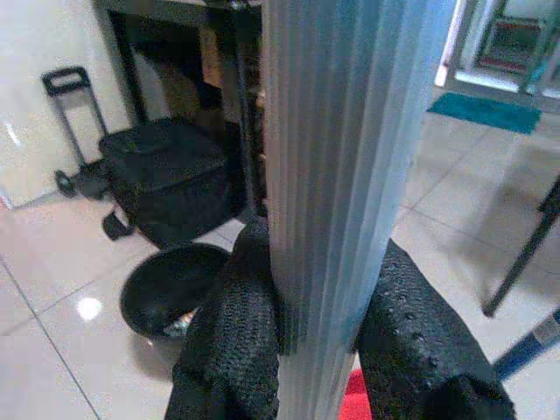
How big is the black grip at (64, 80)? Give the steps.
Actual size ≈ 13.4 cm
Edges: (45, 85), (86, 75)
Apparent size = sqrt((86 - 45)^2 + (85 - 75)^2) = 42 px
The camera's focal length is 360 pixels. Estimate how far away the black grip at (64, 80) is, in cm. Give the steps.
Depth = focal length * actual size / apparent size = 360 * 13.4 / 42 = 114.9 cm
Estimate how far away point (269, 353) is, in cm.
6.1
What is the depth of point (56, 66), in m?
1.18
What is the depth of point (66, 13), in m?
1.14
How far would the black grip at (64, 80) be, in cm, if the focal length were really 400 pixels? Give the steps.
Depth = focal length * actual size / apparent size = 400 * 13.4 / 42 = 127.6 cm
